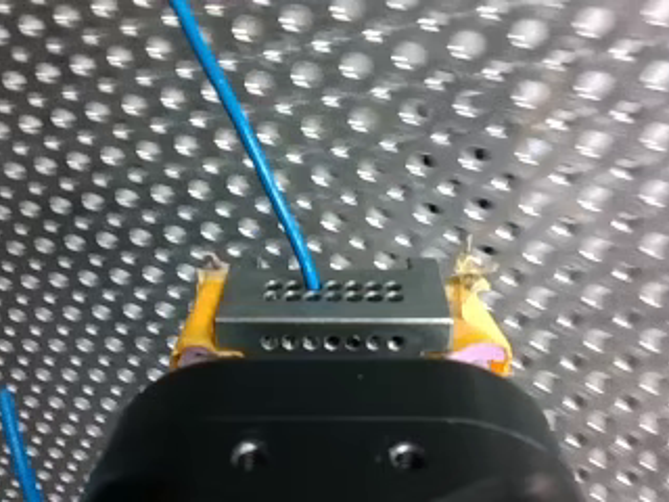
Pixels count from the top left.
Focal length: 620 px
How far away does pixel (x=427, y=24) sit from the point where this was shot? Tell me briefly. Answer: The camera is separated from pixel (x=427, y=24) by 21.6 cm.
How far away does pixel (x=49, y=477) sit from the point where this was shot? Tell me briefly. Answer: The camera is separated from pixel (x=49, y=477) by 41.2 cm.
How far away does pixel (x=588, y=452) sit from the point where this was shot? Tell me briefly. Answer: The camera is separated from pixel (x=588, y=452) by 26.9 cm.
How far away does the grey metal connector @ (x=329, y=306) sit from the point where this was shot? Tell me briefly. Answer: The camera is separated from the grey metal connector @ (x=329, y=306) by 11.7 cm.
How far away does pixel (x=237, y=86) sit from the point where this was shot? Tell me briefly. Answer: The camera is separated from pixel (x=237, y=86) by 24.8 cm.
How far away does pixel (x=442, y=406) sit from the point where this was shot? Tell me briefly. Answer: The camera is separated from pixel (x=442, y=406) by 7.8 cm.
